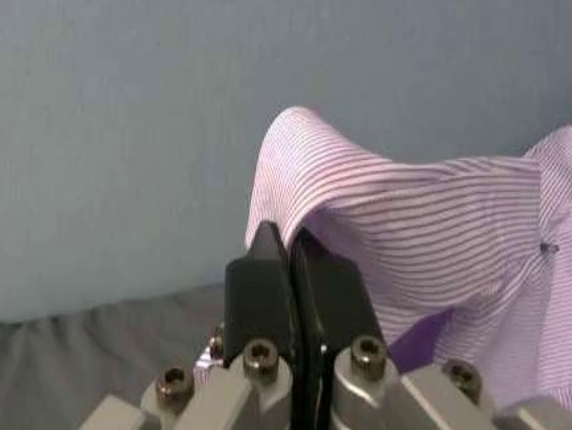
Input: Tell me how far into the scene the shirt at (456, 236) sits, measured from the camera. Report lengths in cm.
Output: That's 15.5 centimetres.
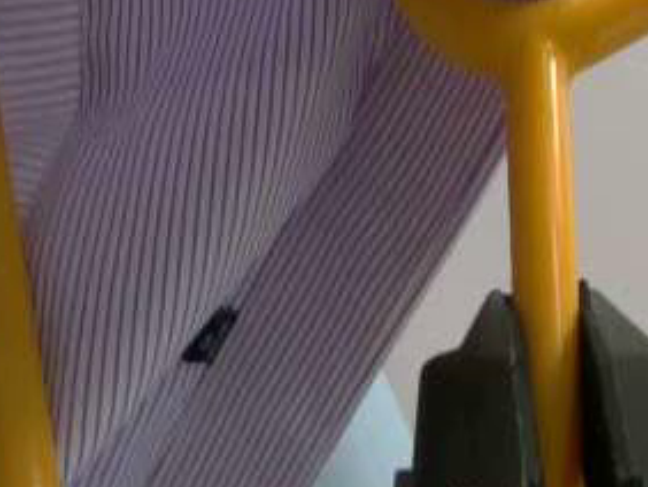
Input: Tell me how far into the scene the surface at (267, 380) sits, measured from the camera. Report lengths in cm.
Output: That's 16.7 centimetres.
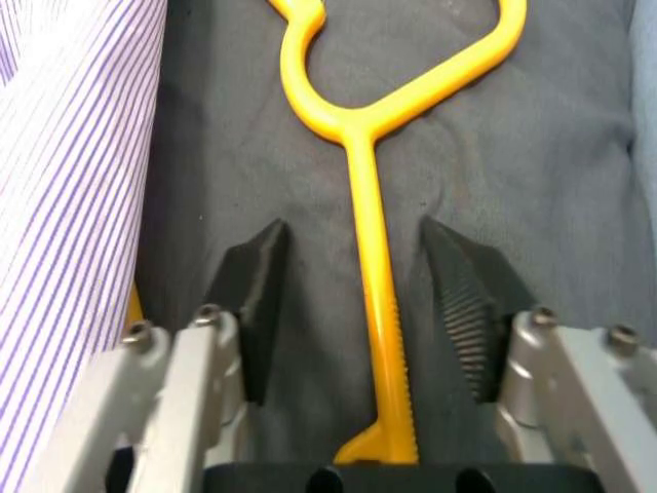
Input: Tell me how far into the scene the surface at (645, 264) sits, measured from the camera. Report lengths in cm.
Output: That's 13.1 centimetres.
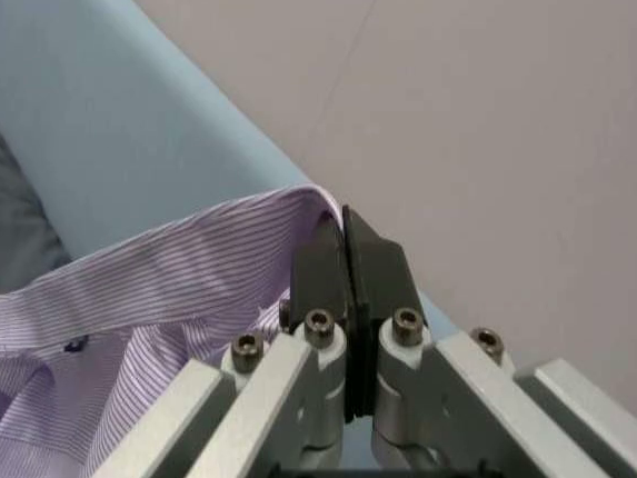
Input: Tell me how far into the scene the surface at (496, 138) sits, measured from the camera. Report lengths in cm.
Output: That's 57.6 centimetres.
